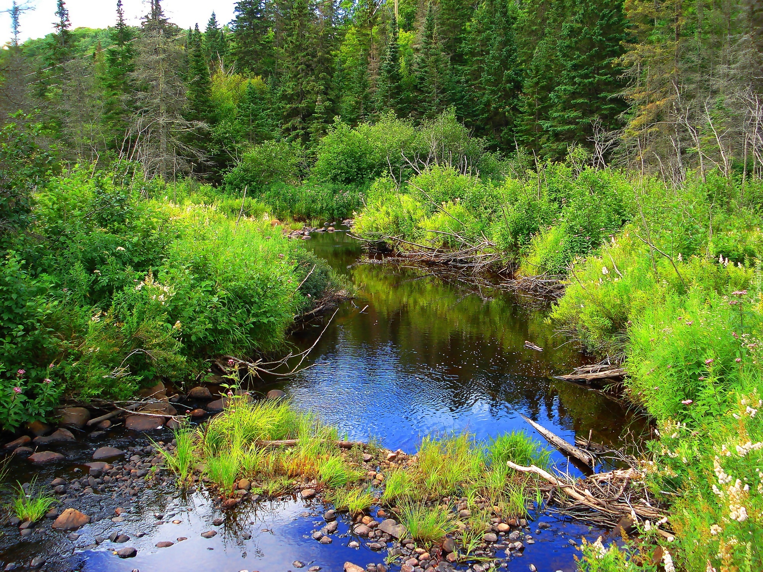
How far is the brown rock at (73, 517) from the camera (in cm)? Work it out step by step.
Edge pixels: (54, 520), (89, 520)
True size ~ 33.2 cm
Apparent size = 89 - 54 = 35 px
Focal length ~ 520 px
Distance from the camera = focal length * true size / apparent size = 520 * 33.2 / 35 = 493.3 cm
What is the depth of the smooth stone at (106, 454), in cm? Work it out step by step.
Edge pixels: (94, 459), (124, 451)
True size ~ 37.7 cm
Apparent size = sqrt((124 - 94)**2 + (459 - 451)**2) = 31 px
Distance from the camera = focal length * true size / apparent size = 520 * 37.7 / 31 = 632.4 cm
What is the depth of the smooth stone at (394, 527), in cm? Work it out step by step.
Edge pixels: (381, 522), (404, 534)
True size ~ 25.8 cm
Apparent size = sqrt((404 - 381)**2 + (534 - 522)**2) = 26 px
Distance from the camera = focal length * true size / apparent size = 520 * 25.8 / 26 = 516.0 cm
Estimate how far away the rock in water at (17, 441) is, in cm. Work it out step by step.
Edge pixels: (4, 448), (30, 437)
True size ~ 34.7 cm
Apparent size = sqrt((30 - 4)**2 + (448 - 437)**2) = 28 px
Distance from the camera = focal length * true size / apparent size = 520 * 34.7 / 28 = 644.4 cm
